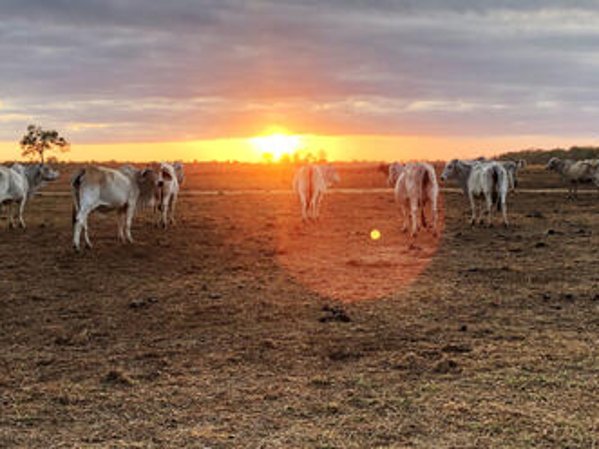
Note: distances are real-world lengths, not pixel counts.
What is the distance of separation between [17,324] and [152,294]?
2.83 m

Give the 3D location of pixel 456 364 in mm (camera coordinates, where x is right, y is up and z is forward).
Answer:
(1906, -1691, 8515)

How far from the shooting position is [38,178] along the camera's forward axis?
2854cm

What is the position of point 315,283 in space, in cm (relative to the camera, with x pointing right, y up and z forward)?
(34, -119, 1425)

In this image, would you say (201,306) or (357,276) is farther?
(357,276)

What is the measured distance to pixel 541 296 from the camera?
12.7 meters

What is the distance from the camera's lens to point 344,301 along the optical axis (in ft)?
41.0

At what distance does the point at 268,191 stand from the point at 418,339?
3996cm

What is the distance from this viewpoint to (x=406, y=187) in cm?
2160

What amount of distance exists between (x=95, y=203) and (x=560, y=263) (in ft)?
41.2

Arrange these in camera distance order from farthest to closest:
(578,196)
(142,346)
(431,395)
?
(578,196)
(142,346)
(431,395)

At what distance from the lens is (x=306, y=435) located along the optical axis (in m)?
6.42

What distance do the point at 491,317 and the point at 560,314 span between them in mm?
1158

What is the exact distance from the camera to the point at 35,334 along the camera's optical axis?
1060 centimetres

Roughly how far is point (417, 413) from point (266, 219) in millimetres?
21435

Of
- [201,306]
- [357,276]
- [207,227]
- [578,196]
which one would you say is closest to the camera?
[201,306]

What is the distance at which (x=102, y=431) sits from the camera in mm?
6638

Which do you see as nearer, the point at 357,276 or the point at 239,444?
the point at 239,444

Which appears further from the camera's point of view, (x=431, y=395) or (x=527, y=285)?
(x=527, y=285)

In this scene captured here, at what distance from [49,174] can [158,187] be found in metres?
6.96

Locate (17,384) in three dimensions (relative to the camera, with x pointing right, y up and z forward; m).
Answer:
(-3.21, -1.82, 8.13)

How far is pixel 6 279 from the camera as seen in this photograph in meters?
15.1

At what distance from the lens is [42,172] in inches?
1120
